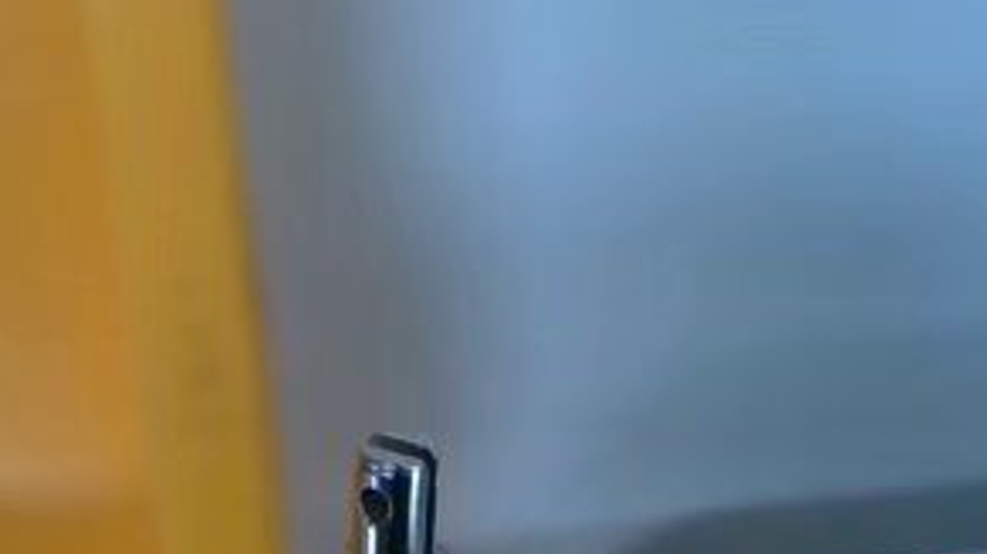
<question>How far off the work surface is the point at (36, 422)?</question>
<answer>around 0.0 in</answer>
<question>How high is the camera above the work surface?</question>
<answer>around 9.0 in</answer>
